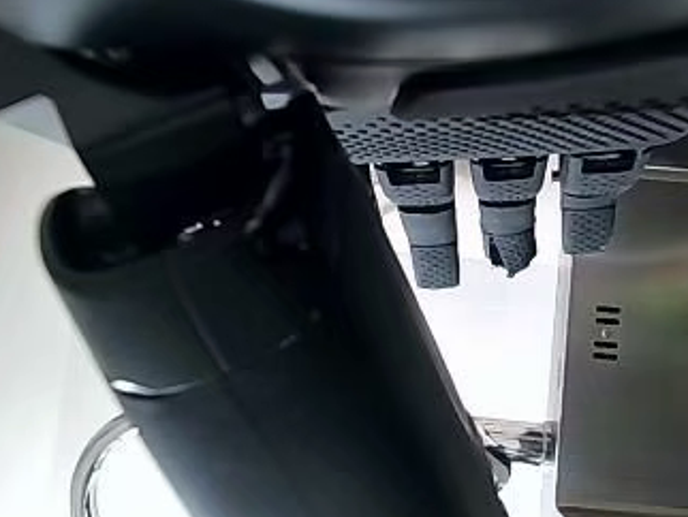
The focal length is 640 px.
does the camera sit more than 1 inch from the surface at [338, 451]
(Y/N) Y
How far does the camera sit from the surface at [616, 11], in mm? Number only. 50
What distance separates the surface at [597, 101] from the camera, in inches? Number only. 2.5
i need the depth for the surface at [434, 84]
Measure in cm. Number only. 6.0
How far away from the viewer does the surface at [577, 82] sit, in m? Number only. 0.058
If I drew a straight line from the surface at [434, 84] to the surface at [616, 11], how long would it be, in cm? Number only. 1.7
